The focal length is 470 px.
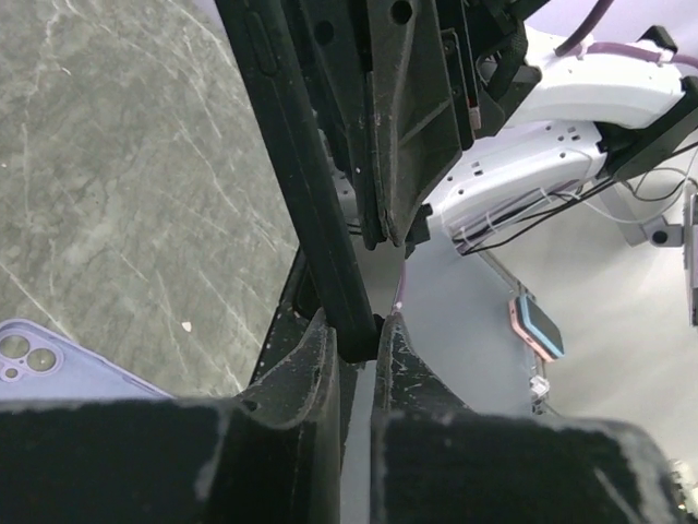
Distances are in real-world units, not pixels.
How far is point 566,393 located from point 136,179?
1389 mm

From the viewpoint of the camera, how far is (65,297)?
0.360 m

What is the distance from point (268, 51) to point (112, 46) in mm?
502

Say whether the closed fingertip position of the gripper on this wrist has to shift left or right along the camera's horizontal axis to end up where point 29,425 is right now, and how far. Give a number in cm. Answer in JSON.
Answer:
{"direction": "left", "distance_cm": 2.9}

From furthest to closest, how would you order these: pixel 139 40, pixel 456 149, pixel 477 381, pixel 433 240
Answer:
pixel 433 240, pixel 477 381, pixel 139 40, pixel 456 149

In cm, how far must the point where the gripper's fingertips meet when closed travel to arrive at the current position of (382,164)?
5.1

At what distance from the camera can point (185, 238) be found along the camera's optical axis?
0.458m

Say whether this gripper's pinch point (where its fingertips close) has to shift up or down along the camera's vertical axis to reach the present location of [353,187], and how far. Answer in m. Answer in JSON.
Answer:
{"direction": "up", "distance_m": 0.044}

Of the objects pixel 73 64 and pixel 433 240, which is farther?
pixel 433 240

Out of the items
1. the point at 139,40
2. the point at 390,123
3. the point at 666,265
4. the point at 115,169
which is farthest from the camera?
the point at 666,265

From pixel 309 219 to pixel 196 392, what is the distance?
12.77 inches

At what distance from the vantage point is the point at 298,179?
10.9cm

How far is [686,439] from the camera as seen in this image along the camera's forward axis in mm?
1535

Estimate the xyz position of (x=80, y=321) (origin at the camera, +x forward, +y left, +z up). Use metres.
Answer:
(0.359, 0.196, -0.044)

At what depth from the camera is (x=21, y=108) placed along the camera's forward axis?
0.406 metres

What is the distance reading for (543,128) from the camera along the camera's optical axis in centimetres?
46.0

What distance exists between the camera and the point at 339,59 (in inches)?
6.61

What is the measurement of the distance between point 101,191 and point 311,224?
0.371 metres

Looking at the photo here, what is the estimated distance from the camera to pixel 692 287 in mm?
561

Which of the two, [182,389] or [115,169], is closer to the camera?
[182,389]

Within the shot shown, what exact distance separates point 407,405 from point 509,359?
2.613ft

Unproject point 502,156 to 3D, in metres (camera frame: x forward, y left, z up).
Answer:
(0.468, -0.157, 0.107)

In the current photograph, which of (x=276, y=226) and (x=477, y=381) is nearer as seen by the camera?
(x=276, y=226)

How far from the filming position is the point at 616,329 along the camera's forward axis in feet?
3.890

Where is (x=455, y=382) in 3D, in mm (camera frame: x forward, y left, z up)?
(655, -152, -170)

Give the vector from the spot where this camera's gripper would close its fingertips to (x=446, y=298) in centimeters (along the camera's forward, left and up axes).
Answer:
(60.1, -15.3, -4.0)

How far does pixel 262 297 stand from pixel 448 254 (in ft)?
1.417
